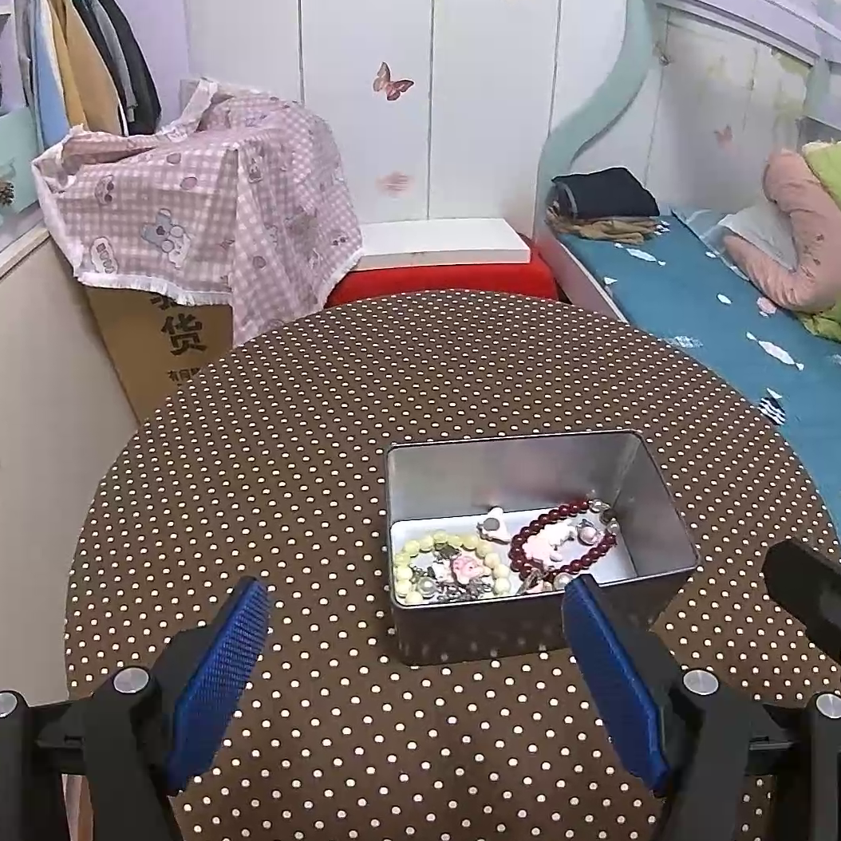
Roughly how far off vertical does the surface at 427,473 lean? About 1°.
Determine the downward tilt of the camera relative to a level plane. About 42°.
